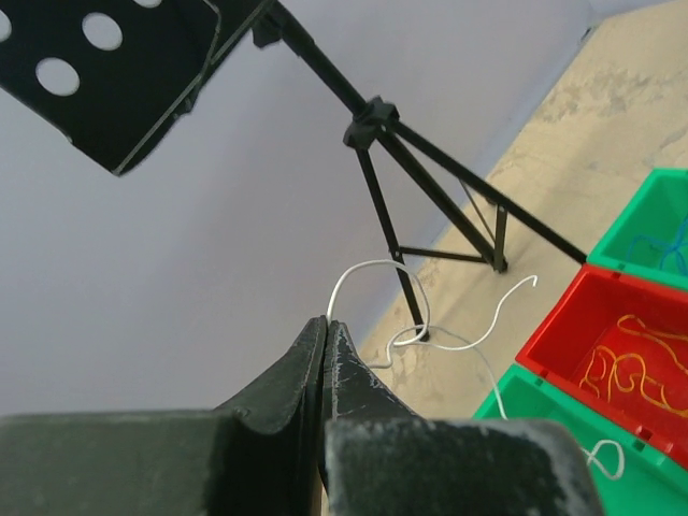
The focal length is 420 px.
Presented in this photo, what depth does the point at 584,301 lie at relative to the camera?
405 mm

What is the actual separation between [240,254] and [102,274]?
0.607 ft

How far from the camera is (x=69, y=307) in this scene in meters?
0.556

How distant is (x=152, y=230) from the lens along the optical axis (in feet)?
1.885

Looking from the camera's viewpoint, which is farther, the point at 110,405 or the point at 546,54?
the point at 546,54

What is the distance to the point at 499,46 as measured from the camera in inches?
28.38

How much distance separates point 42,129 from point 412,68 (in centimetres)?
52.0

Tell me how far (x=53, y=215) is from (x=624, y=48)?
0.876m

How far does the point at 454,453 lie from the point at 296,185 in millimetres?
626

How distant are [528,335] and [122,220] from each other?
53.9 centimetres

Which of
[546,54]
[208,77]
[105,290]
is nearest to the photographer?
[208,77]

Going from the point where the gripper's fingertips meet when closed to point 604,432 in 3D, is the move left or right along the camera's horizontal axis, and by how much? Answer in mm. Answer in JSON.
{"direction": "right", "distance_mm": 29}

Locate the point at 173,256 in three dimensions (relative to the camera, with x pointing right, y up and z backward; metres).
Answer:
(-0.252, 0.007, -0.593)

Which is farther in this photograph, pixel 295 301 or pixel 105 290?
pixel 295 301

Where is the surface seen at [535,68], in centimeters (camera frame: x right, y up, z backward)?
(33.9, 35.5, -76.2)

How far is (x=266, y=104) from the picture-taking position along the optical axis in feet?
1.944

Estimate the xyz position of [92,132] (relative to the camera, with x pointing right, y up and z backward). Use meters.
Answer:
(-0.173, 0.086, -0.277)

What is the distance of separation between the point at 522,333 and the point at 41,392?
63.9 centimetres

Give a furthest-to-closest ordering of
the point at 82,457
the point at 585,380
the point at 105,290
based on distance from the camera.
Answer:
the point at 105,290, the point at 585,380, the point at 82,457

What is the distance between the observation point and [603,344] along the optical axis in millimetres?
422

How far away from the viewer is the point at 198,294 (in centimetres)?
61.9

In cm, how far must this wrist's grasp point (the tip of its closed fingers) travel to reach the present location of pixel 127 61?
25.3

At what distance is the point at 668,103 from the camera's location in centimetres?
54.5

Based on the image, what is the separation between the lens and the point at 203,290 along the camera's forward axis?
2.039 ft

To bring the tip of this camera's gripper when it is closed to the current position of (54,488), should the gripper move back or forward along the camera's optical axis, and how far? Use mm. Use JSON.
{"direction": "back", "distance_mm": 117}

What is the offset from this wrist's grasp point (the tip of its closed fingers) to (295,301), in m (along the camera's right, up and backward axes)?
(-0.083, -0.041, -0.534)
